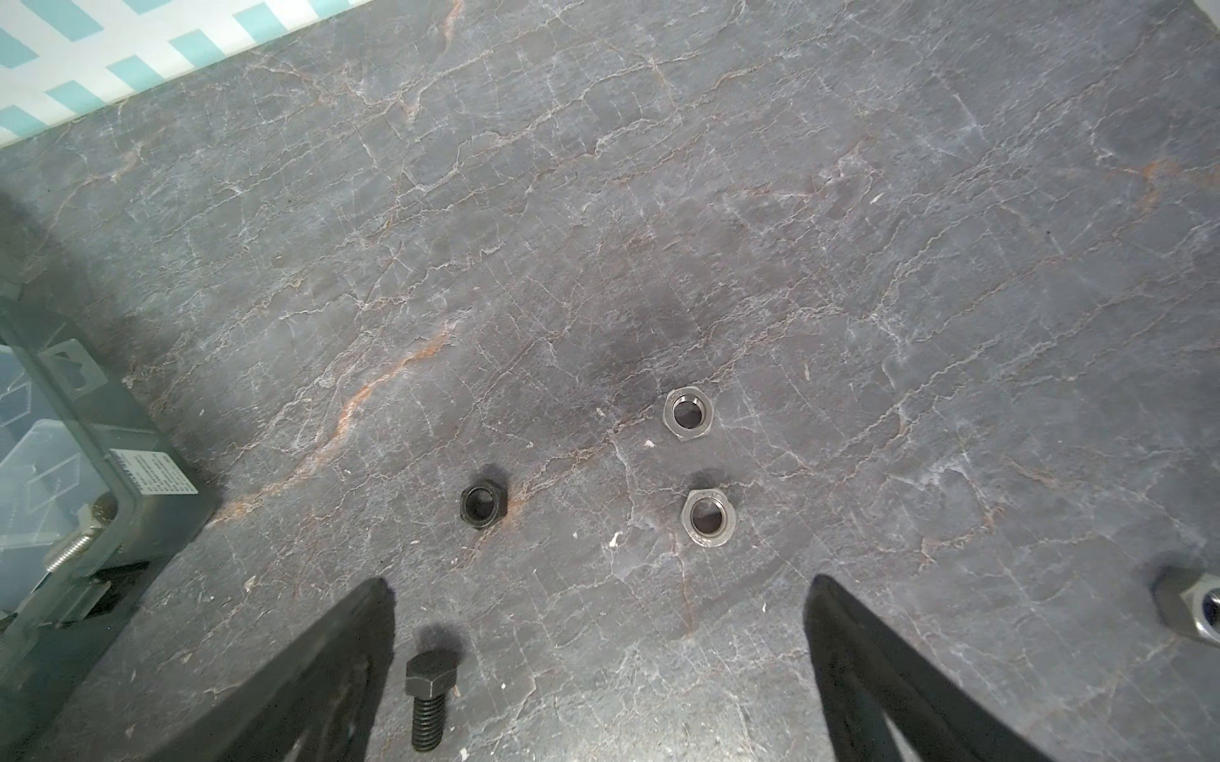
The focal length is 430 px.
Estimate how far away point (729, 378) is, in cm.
22.1
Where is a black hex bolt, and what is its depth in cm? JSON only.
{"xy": [434, 665], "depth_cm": 19.8}
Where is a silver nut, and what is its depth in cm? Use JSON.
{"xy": [709, 514], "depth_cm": 20.7}
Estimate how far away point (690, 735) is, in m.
0.186
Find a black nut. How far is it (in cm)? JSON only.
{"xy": [485, 498], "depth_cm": 22.0}
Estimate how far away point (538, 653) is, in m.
0.204
